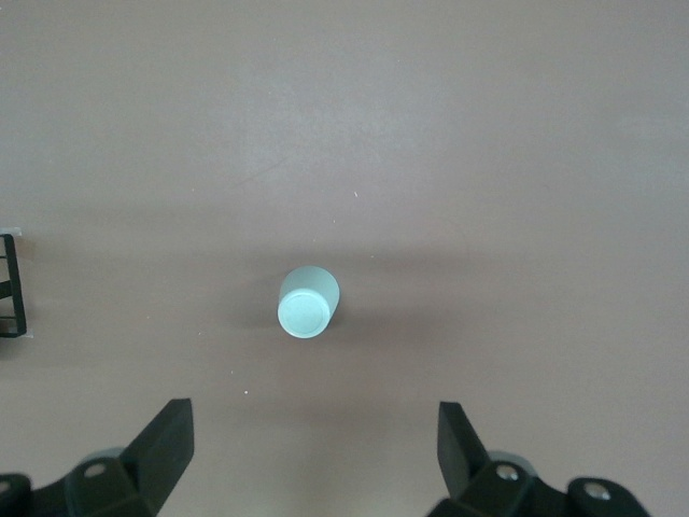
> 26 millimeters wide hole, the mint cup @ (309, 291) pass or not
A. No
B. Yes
A
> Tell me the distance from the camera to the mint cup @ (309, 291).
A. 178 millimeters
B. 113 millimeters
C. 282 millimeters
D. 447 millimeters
D
